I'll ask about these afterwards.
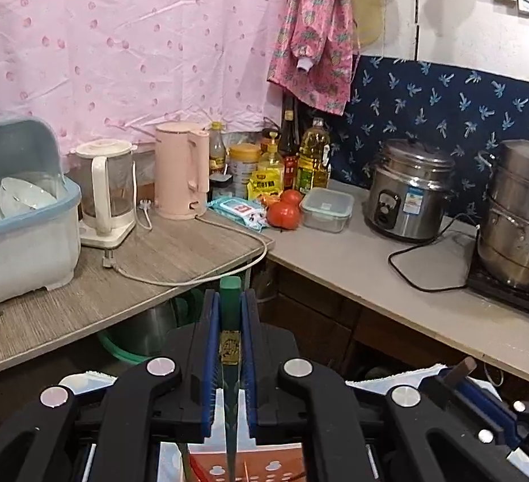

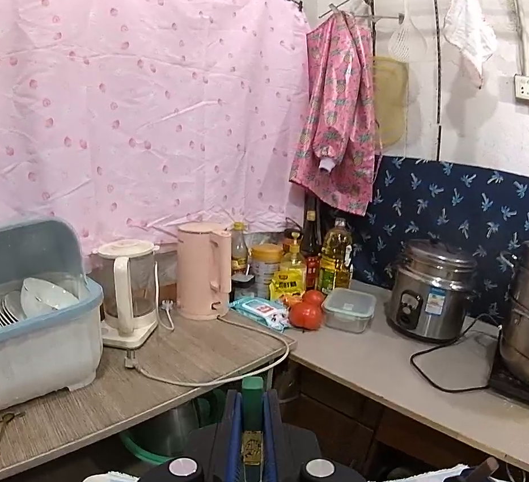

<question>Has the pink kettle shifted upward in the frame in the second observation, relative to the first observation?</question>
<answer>no</answer>
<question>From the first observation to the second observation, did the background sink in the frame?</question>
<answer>yes</answer>
